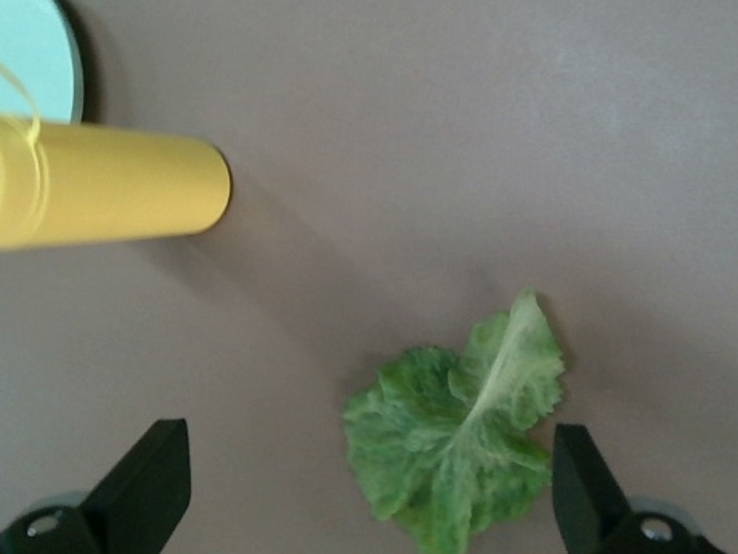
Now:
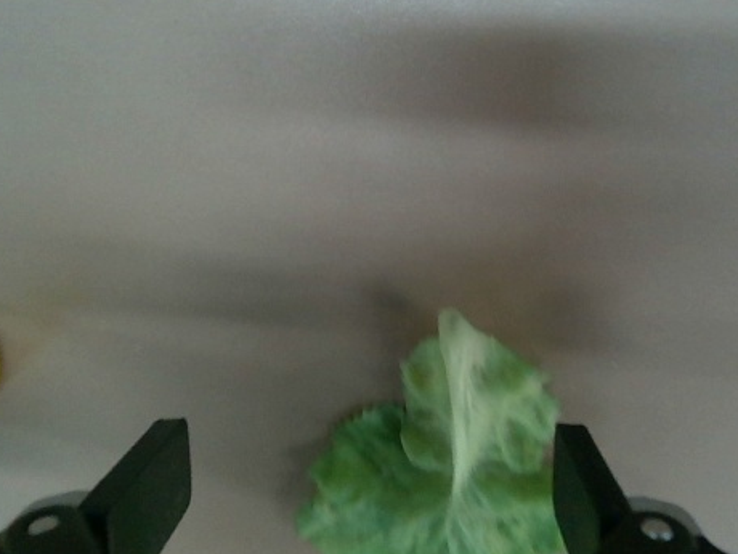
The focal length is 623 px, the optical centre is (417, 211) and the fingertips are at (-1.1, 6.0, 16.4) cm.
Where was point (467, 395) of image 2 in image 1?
[512, 347]
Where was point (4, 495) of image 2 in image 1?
[185, 313]
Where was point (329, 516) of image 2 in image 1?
[375, 403]
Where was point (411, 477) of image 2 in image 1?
[440, 404]
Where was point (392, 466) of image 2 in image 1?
[430, 393]
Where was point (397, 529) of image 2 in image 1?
[415, 431]
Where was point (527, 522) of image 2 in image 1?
[499, 480]
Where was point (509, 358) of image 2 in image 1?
[547, 338]
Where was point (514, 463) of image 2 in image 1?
[515, 419]
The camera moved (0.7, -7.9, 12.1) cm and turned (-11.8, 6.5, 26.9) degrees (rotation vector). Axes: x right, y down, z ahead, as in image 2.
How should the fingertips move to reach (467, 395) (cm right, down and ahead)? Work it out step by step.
Same point in image 1: (512, 347)
Lens distortion: small
Without the rotation = (512, 347) rotated by (11.8, -6.5, -26.9) degrees = (462, 181)
Shift in y = 181 - 395 = -214 px
Pixels from centre = 181 - 211 = -30 px
Depth = (focal length * move down - pixels from centre * move ahead) / shift = (623 * (-7.9) - (-30) * 12.1) / (-214) = (-4921.7 - (-363)) / (-214) = -4558.7 / (-214) = 21.3 cm
Right of the camera = (x - centre x) * depth / focal length = (467 - 417) * 21.3 / 623 = 1.7 cm
Down from the camera = (y - centre y) * depth / focal length = (395 - 211) * 21.3 / 623 = 6.3 cm
From the fingertips = (right, down, depth) - fingertips = (1.7, 6.3, 21.3) - (-1.1, 6.0, 16.4) = (2.8, 0.3, 4.9) cm
Between the fingers? no
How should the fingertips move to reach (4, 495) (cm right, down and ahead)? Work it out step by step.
Same point in image 1: (185, 313)
Lens distortion: small
Without the rotation = (185, 313) rotated by (11.8, -6.5, -26.9) degrees = (156, 301)
Shift in y = 301 - 495 = -194 px
Pixels from centre = 301 - 211 = 90 px
Depth = (focal length * move down - pixels from centre * move ahead) / shift = (623 * (-7.9) - 90 * 12.1) / (-194) = (-4921.7 - 1089) / (-194) = -6010.7 / (-194) = 31.0 cm
Right of the camera: about -20.9 cm
Down from the camera: about 14.3 cm
From the fingertips = (right, down, depth) - fingertips = (-20.9, 14.3, 31.0) - (-1.1, 6.0, 16.4) = (-19.8, 8.3, 14.6) cm
Between the fingers? no
